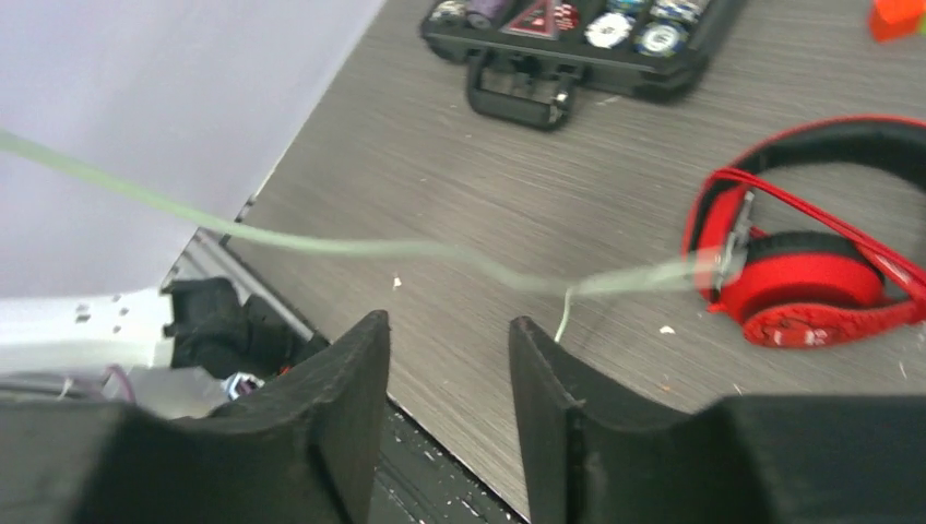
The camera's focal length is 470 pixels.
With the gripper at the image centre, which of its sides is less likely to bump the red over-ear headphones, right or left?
left

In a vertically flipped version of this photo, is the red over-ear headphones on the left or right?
right

